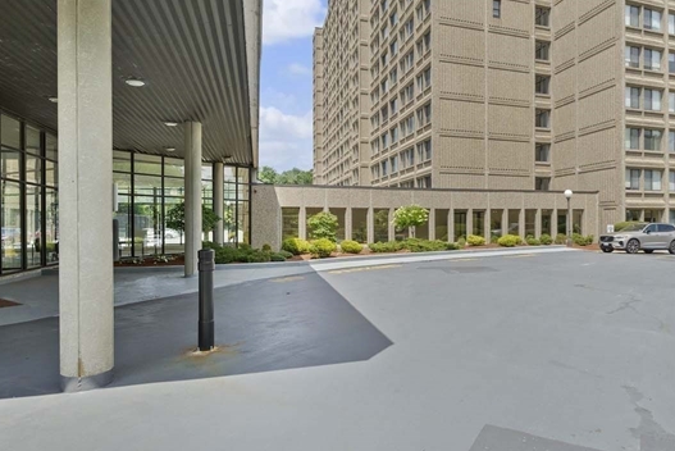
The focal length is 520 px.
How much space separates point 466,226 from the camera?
33.1 meters

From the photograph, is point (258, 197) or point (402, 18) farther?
point (402, 18)

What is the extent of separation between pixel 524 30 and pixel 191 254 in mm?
34277

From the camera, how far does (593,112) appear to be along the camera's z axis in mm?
36081

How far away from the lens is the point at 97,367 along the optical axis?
6506 mm

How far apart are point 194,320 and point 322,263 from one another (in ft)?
41.7

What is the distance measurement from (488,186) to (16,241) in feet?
99.4

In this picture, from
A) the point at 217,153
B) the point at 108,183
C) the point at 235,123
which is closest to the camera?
the point at 108,183

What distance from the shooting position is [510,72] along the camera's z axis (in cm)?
3971

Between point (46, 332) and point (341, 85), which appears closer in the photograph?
point (46, 332)

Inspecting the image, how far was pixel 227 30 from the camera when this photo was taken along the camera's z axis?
9013 mm

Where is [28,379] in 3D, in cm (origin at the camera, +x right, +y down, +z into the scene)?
(-354, 183, 678)

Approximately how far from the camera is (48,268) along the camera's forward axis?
19381 millimetres

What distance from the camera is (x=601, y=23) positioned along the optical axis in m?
35.4

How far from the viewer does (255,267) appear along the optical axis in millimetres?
20856

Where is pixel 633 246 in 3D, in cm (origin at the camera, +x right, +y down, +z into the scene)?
(1650, 119, 2640)

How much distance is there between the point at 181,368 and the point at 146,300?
20.9ft

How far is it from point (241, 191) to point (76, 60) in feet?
74.8

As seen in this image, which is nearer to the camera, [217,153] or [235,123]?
[235,123]

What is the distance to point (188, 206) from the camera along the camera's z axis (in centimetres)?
1762

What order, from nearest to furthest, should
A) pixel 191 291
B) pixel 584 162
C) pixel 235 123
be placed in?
pixel 191 291 < pixel 235 123 < pixel 584 162

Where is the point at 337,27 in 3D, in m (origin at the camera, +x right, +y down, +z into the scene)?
(0.68, -29.30, 77.72)

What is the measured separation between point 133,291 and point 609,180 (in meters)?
32.3
